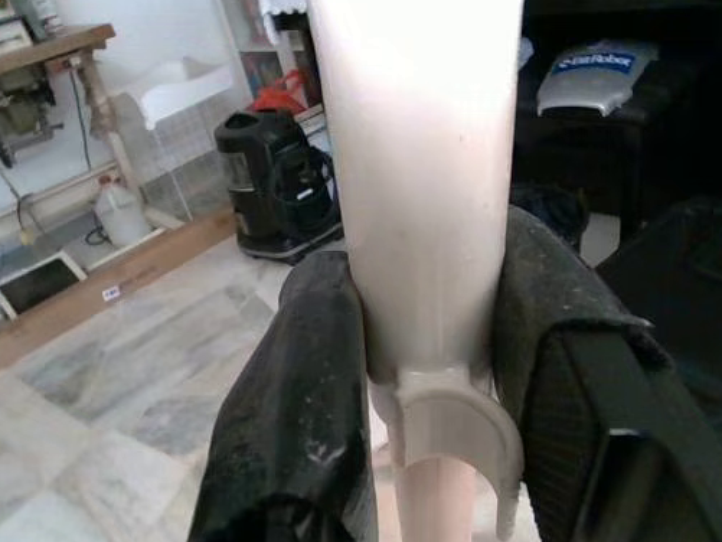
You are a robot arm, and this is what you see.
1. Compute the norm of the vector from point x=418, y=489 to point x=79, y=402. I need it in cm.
144.8 cm
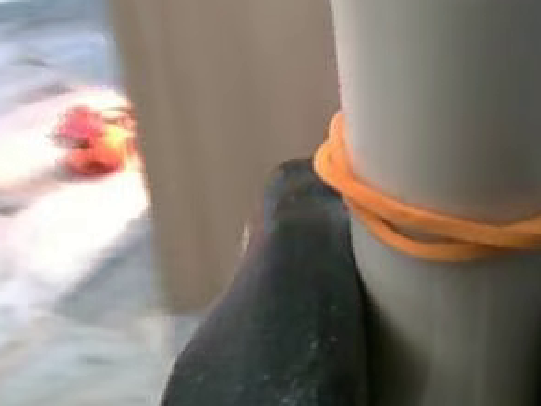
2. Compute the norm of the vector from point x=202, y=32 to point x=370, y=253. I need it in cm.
105.5 cm
